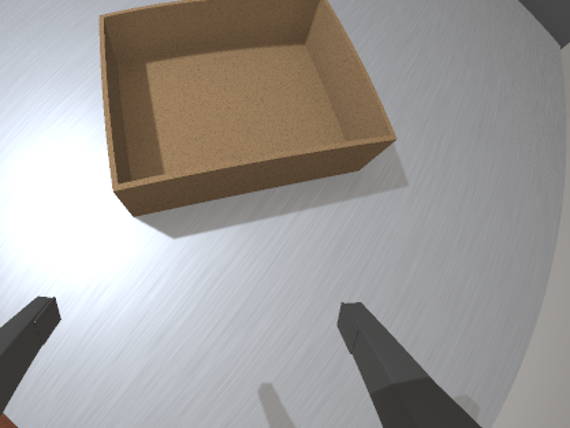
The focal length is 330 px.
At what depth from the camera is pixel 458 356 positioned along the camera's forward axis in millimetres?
371

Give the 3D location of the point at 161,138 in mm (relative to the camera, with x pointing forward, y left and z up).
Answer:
(336, 132, 83)

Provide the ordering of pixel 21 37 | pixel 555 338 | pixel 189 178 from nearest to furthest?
pixel 189 178 < pixel 21 37 < pixel 555 338

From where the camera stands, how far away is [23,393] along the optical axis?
234 millimetres

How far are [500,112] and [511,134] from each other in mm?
44

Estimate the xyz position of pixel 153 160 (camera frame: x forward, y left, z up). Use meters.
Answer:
(0.328, 0.138, 0.057)

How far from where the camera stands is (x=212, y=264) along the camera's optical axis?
32.2cm

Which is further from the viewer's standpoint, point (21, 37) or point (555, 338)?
point (555, 338)

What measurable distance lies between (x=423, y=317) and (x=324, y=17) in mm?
377

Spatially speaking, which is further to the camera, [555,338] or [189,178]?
[555,338]

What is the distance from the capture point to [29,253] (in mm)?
272

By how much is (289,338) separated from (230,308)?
0.224 feet

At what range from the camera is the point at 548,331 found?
1308 mm

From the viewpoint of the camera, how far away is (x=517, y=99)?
0.543m

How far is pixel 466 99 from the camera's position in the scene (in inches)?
19.18

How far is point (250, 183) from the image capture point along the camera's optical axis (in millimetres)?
319

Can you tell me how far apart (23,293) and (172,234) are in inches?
6.99
